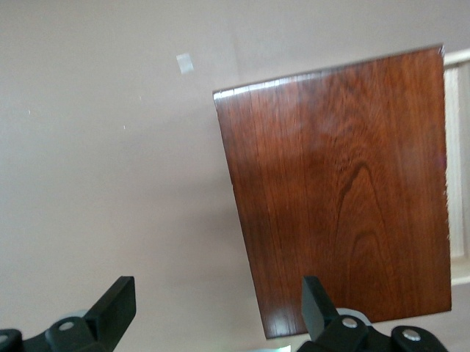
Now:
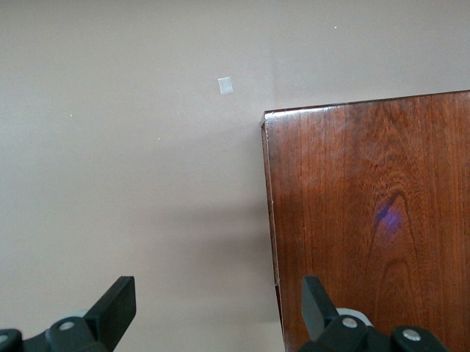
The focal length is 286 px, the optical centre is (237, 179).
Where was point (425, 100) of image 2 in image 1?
[383, 63]
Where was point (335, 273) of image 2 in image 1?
[304, 251]
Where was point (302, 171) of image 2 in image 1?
[259, 152]
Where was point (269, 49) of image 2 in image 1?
[226, 18]
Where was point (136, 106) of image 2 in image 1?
[95, 95]
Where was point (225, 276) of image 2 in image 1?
[209, 257]
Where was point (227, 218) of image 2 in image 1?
[204, 200]
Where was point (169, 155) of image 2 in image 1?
[137, 143]
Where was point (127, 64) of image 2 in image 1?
[78, 51]
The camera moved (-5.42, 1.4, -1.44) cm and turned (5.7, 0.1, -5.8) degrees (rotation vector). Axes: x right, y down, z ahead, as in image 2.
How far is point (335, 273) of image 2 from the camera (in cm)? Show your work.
Same point in image 1: (304, 251)
Lens distortion: small
With the camera's turn undone = (304, 251) rotated by (-5.7, -0.1, 5.8) degrees = (296, 289)
Shift in x = 296 − 335 = -39 px
Pixels from centre = 296 − 237 = 59 px
Depth = (focal length × move right − pixels from centre × move ahead) ÷ shift = (286 × (-5.42) − 59 × (-1.44)) ÷ (-39) = (-1550.12 − (-84.96)) ÷ (-39) = -1465.16 ÷ (-39) = 37.6 cm
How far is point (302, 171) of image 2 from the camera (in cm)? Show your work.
Same point in image 1: (259, 152)
Lens distortion: small
With the camera's turn undone = (259, 152) rotated by (-5.7, -0.1, 5.8) degrees = (260, 183)
Shift in x = 260 − 302 = -42 px
Pixels from centre = 260 − 237 = 23 px
Depth = (focal length × move right − pixels from centre × move ahead) ÷ shift = (286 × (-5.42) − 23 × (-1.44)) ÷ (-42) = (-1550.12 − (-33.12)) ÷ (-42) = -1517 ÷ (-42) = 36.1 cm
